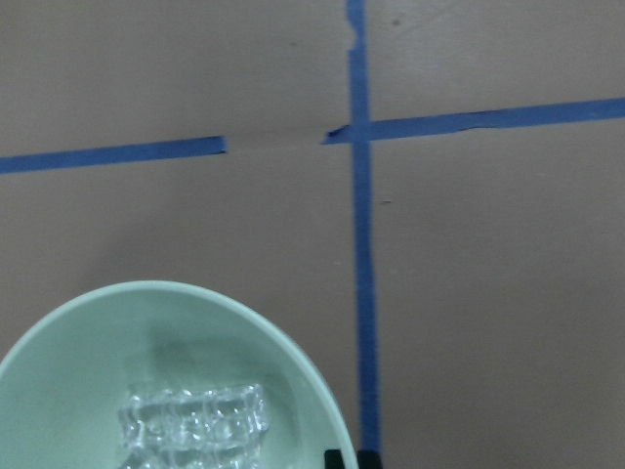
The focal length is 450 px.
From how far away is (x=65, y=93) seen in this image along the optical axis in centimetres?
25.8

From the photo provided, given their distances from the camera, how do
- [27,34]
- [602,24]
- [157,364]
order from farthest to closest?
[27,34] > [602,24] > [157,364]

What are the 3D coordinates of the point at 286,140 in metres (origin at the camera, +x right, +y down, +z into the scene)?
(-0.014, -0.049, 0.238)

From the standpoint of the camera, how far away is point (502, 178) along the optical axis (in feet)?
0.728

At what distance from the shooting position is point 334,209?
23.1 centimetres

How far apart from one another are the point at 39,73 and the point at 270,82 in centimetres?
13.9

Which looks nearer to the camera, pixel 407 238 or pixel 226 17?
pixel 407 238

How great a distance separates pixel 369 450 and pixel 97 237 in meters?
0.179

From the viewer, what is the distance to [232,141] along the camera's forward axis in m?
0.242

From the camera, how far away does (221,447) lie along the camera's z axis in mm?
195

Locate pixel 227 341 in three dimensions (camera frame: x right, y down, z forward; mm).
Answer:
(-39, 49, 203)

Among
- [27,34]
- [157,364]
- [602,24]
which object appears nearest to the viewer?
[157,364]

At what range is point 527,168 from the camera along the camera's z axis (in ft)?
0.725

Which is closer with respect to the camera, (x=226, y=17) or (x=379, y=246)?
(x=379, y=246)

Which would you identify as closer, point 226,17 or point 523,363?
point 523,363

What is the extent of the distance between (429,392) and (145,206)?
0.174 metres

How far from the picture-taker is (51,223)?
9.87 inches

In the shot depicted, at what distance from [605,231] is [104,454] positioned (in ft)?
0.828

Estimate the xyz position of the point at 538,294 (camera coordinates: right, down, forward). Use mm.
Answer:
(107, 29, 214)

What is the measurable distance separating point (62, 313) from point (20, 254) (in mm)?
93

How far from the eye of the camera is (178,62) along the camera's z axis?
9.90 inches

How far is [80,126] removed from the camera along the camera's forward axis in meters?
0.255
